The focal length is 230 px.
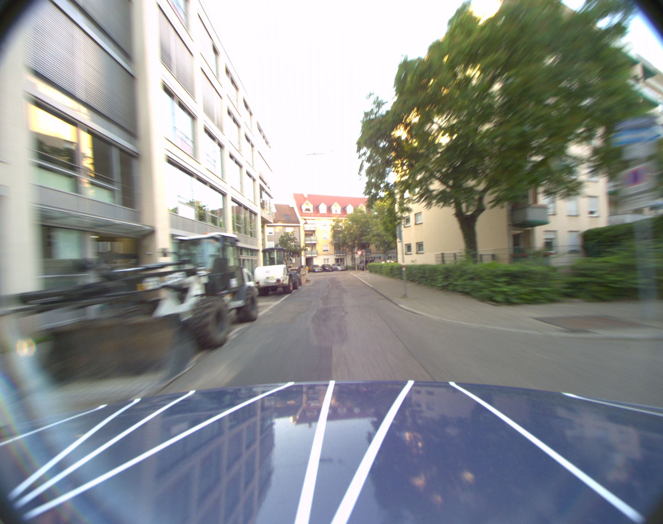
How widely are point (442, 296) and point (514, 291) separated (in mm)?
2815

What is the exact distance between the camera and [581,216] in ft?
58.3

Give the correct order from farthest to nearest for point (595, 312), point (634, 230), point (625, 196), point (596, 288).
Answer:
1. point (634, 230)
2. point (596, 288)
3. point (595, 312)
4. point (625, 196)

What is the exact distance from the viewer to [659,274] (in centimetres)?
678

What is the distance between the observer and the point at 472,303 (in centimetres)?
794

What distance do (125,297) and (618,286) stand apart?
11.9m

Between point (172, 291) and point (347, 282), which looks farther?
point (347, 282)

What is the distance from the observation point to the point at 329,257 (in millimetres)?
51560

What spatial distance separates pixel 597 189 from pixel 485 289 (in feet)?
67.9

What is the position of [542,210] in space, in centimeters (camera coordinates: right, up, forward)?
(1287, 334, 1431)

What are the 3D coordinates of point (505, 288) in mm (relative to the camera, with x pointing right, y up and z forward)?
(5298, -721, 7145)

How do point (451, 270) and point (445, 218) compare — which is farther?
point (445, 218)

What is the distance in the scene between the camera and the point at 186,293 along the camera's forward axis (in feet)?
16.8

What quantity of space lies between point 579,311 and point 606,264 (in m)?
2.55

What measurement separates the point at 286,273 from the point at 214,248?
23.9 ft

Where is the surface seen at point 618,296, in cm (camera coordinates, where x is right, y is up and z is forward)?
(854, -96, 697)

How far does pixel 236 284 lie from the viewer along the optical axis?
21.2ft

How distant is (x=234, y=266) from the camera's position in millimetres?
6329

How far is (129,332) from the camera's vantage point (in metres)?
3.24

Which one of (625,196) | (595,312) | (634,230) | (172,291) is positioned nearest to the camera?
(172,291)

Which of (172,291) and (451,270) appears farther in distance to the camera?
(451,270)

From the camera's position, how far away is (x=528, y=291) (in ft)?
22.9

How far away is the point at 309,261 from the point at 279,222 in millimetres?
11589
